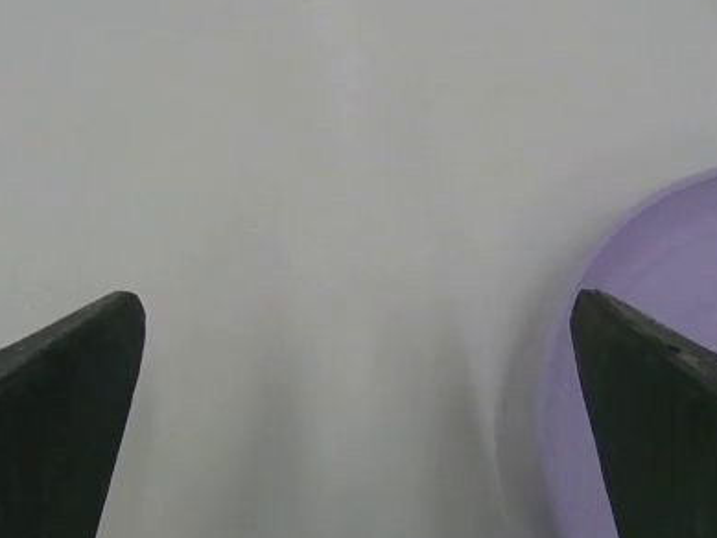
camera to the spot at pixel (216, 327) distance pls 23.6 centimeters.
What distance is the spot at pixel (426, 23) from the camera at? 30.6 centimeters.
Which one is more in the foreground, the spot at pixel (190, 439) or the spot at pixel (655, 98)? The spot at pixel (190, 439).
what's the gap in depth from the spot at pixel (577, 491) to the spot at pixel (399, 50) 8.6 centimeters.
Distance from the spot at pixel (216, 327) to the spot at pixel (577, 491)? 12.0 centimeters.
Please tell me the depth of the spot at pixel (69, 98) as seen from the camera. 28.5 centimeters.
